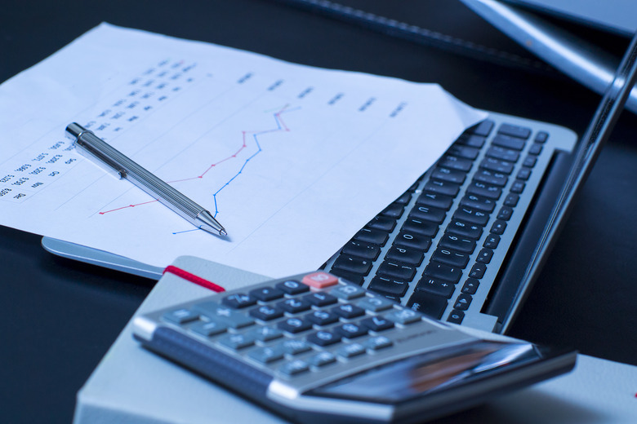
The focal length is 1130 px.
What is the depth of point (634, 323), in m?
0.578
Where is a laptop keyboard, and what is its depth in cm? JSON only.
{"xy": [451, 223], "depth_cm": 60.6}
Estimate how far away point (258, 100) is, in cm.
72.2
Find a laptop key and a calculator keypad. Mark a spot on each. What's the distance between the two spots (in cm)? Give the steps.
Laptop key: at (427, 304), depth ≈ 53.7 cm
Calculator keypad: at (297, 323), depth ≈ 44.2 cm
Difference across the image ≈ 6.0 cm
Depth difference = 53.7 - 44.2 = 9.5 cm
Distance = √(difference across the image² + depth difference²) = √(6.0² + 9.5²) = 11.2 cm
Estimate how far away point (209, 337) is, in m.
0.429
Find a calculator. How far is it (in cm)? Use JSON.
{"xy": [339, 353], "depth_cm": 42.4}
